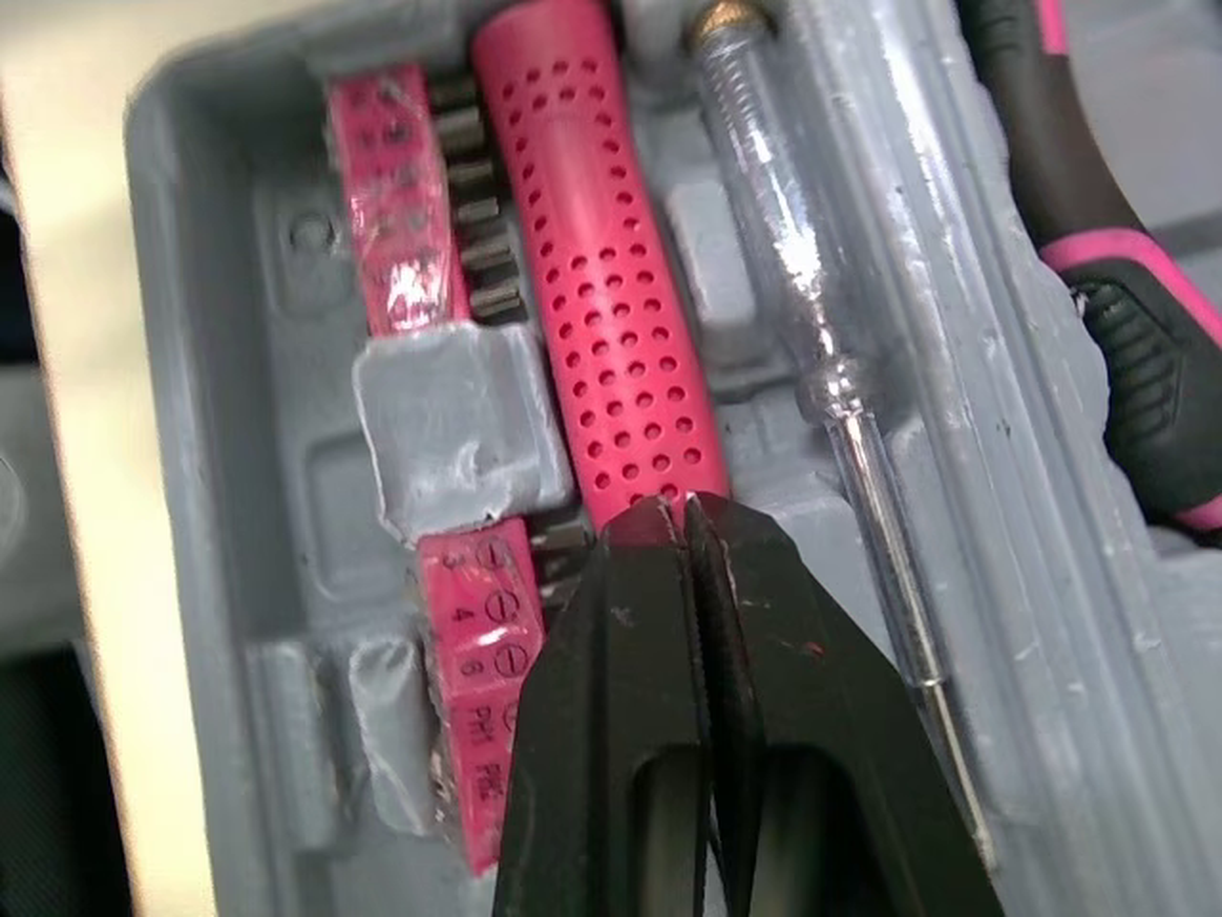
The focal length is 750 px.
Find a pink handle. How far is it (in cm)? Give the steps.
Location: (602, 287)
Endpoints: (531, 278), (662, 246)
Size in pixels = √((662 - 531)² + (278 - 246)²) = 135 px
Physical size ≈ 2.1 cm
Depth = focal length · physical size / size in pixels = 750 · 2.1 / 135 = 11.7 cm
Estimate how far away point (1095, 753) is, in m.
0.10
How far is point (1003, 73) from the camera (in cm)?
11.0
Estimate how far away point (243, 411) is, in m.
0.12
